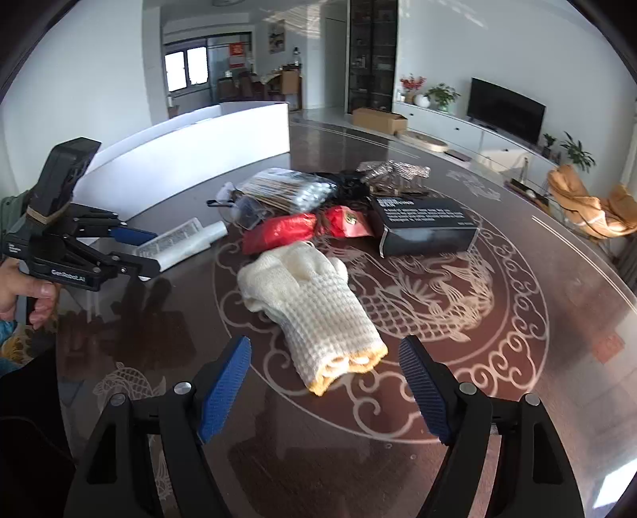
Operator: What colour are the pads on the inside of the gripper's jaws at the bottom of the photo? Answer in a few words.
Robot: Blue
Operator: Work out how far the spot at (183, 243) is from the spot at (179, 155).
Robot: Approximately 18.6cm.
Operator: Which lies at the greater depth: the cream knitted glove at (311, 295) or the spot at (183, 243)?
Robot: The spot at (183, 243).
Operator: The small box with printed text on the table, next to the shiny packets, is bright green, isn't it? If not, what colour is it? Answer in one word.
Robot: Black
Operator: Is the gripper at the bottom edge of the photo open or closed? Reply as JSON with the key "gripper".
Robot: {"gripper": "open"}
